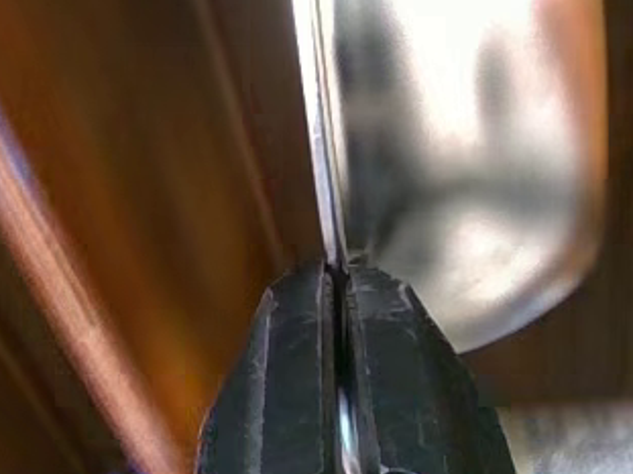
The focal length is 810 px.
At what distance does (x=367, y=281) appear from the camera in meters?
0.100

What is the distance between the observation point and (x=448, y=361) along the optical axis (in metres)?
0.089

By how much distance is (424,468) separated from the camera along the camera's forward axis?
0.236 feet

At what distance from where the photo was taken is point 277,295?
0.325 ft

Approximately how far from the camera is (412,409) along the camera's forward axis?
0.078m

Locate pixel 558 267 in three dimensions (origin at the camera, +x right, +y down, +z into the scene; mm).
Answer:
(38, 5, 131)

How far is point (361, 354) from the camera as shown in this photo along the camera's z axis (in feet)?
0.283

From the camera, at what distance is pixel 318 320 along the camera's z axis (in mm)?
94

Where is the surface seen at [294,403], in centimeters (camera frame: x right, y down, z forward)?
(-0.2, 1.6, 8.0)

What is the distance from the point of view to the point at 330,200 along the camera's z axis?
0.106 meters

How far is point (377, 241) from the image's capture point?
11.6cm
